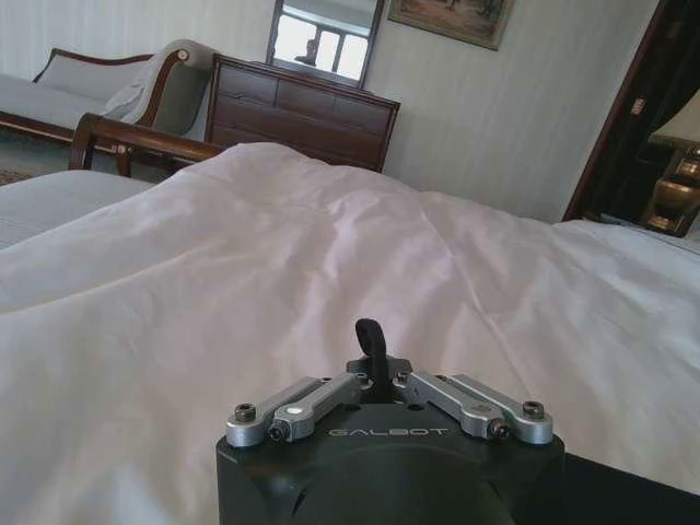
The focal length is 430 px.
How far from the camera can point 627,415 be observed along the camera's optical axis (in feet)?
1.26

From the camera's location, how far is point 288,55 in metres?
2.96

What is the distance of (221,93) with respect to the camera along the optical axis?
2626 millimetres

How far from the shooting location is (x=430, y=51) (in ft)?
9.85

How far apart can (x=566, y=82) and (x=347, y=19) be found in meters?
1.62

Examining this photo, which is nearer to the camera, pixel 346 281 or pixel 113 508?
pixel 113 508

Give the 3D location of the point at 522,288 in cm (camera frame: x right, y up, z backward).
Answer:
(25.9, -3.0, -65.7)

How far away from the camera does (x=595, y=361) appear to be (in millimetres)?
471

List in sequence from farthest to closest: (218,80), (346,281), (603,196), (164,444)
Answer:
(603,196), (218,80), (346,281), (164,444)

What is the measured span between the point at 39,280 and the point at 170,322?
0.10m

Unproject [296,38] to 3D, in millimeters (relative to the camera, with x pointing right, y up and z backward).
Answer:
(-376, 1565, -2927)

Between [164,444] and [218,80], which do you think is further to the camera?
[218,80]

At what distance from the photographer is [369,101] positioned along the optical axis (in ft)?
8.68

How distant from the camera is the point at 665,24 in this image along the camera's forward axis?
2.85 meters

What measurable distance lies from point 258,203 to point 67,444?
1.710 ft

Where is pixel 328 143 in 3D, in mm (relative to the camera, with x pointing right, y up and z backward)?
(-148, 787, -2729)

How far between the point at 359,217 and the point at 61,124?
246.1 centimetres

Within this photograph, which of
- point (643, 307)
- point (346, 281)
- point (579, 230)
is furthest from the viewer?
point (579, 230)

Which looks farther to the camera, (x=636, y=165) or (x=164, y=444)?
(x=636, y=165)

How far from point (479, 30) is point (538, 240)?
2.51 m

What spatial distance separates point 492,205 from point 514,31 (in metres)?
1.22

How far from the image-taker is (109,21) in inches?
113.42

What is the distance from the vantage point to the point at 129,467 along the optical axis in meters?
0.21
